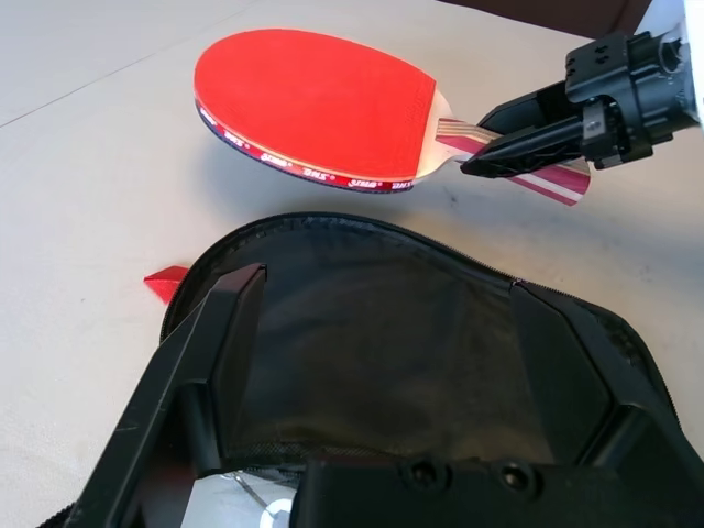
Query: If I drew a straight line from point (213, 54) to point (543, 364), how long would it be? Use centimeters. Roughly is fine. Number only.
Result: 30
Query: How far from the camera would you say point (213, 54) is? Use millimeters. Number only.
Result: 302
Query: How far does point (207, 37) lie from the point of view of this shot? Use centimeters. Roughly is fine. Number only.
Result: 50
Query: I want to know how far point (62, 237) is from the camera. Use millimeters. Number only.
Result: 287
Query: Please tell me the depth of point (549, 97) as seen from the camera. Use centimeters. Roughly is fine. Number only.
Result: 26
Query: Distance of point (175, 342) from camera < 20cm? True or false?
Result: True
